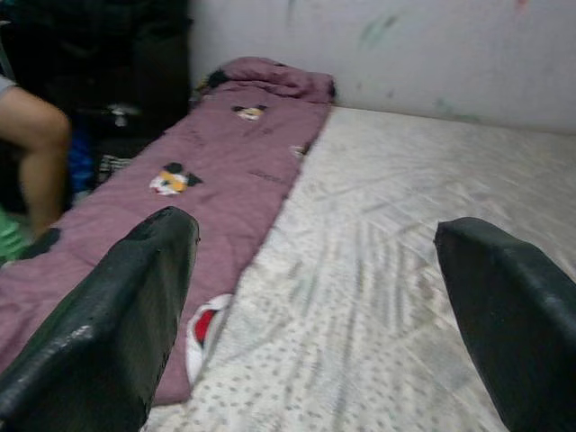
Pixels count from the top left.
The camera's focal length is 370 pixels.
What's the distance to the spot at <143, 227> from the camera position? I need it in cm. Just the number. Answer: 8.1
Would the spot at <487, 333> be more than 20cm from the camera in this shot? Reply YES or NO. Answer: NO
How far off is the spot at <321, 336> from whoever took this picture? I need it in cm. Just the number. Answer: 53.4
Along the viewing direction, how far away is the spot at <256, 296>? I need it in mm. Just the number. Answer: 590
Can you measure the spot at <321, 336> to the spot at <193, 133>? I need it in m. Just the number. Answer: 0.712
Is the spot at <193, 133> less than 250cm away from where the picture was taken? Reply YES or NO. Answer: YES
